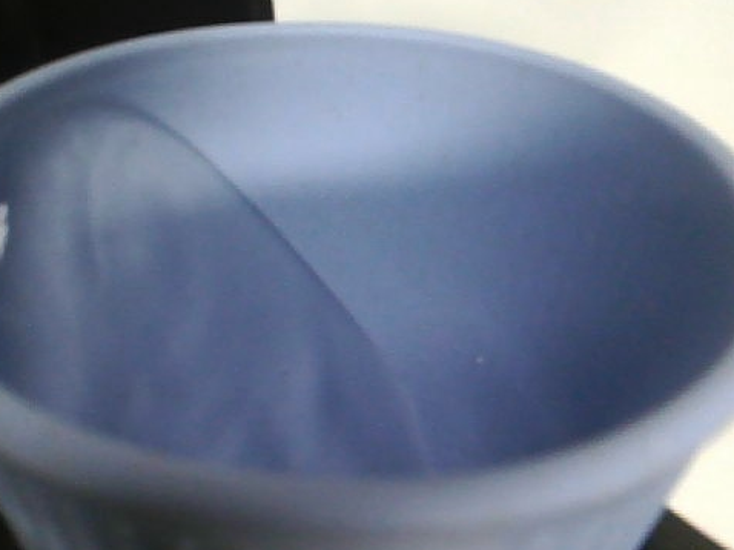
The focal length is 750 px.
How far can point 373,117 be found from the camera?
12.6 cm

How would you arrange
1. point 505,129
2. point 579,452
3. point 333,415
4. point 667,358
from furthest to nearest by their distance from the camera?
point 333,415 > point 505,129 > point 667,358 > point 579,452

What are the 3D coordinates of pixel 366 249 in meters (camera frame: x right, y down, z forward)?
(0.000, -0.005, 0.138)

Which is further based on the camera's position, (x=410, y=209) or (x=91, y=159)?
(x=410, y=209)

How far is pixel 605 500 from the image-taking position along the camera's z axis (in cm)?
6.2

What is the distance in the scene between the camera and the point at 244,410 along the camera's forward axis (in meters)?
0.140

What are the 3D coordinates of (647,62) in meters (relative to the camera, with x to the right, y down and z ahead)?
(0.120, -0.092, 0.335)

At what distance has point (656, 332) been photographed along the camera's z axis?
3.94 inches

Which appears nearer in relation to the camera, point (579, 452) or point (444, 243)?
point (579, 452)

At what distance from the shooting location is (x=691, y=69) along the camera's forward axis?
328 millimetres

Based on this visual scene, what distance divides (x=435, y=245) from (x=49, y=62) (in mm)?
165

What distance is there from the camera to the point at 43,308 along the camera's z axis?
0.107 meters

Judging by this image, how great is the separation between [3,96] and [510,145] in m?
0.074

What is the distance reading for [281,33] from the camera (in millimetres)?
117

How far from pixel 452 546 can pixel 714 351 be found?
0.044m

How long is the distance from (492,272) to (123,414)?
6.6 centimetres

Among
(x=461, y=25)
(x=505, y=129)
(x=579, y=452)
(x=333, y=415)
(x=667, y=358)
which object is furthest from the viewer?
(x=461, y=25)

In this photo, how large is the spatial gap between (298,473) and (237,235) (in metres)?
0.049

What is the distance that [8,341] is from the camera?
10.0 cm

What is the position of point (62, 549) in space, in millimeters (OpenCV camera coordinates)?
(-26, 24, 64)

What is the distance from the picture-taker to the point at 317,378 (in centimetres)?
14.5

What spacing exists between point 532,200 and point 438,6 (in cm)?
27.6

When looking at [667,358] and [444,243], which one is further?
[444,243]
